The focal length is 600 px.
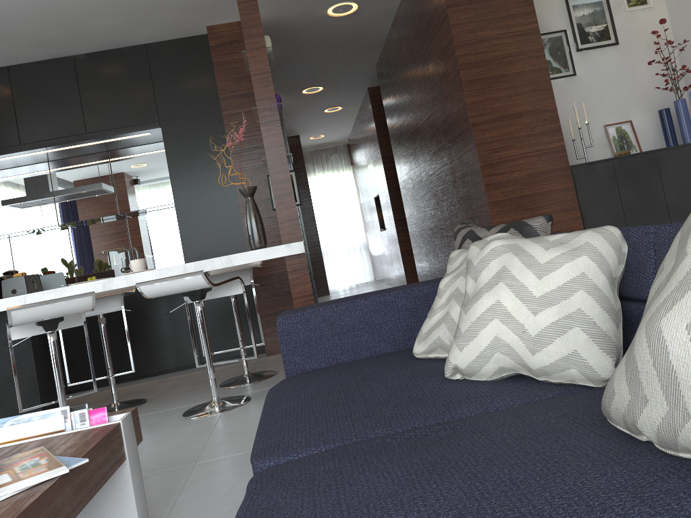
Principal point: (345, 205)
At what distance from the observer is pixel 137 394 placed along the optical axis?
388 centimetres

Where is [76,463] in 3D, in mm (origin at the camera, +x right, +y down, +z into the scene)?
(-572, 547, 1268)

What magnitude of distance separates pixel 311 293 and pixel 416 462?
2.14 metres

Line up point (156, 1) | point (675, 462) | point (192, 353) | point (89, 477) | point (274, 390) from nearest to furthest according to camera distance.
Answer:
point (675, 462) → point (89, 477) → point (274, 390) → point (156, 1) → point (192, 353)

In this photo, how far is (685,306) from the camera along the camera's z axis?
78 centimetres

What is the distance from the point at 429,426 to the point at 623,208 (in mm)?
2974

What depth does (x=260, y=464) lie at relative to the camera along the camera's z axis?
47.9 inches

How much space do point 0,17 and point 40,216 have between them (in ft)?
5.79

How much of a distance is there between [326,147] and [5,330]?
781cm

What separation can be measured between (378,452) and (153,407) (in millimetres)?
2676

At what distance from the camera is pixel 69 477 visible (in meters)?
1.26

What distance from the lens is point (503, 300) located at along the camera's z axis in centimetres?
139

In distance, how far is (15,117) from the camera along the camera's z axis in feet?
15.0

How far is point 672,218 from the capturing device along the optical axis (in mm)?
3715

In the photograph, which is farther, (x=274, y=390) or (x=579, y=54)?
(x=579, y=54)

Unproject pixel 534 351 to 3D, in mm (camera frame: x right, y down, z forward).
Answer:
(412, 317, 1301)

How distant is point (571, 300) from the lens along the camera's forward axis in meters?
1.31

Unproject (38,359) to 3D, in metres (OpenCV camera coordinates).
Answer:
(-1.65, 0.82, 3.20)

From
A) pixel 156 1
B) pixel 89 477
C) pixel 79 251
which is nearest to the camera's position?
pixel 89 477

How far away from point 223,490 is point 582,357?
1255mm

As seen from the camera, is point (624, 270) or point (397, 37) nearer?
point (624, 270)

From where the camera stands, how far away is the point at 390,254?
26.5 feet

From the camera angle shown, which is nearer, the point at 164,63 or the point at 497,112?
the point at 497,112
